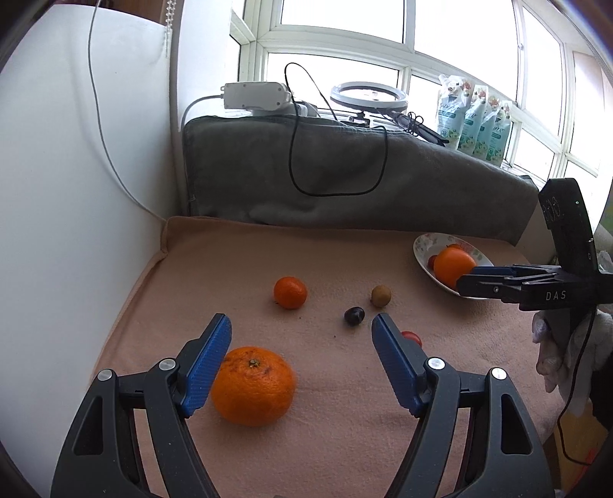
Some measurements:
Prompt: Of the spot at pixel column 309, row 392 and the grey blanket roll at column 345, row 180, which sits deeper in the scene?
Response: That would be the grey blanket roll at column 345, row 180.

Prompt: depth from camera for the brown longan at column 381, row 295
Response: I'd say 29 cm.

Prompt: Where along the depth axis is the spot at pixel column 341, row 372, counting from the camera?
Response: Estimated at 22 cm.

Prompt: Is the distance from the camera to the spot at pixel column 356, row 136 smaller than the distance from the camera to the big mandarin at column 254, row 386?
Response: No.

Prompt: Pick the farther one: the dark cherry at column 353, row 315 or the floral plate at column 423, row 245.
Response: It's the floral plate.

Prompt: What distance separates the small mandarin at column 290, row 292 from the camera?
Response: It's about 27 cm away.

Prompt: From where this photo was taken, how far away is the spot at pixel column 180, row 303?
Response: About 27 cm.

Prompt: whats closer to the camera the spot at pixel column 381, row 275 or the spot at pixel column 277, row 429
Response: I'd say the spot at pixel column 277, row 429.

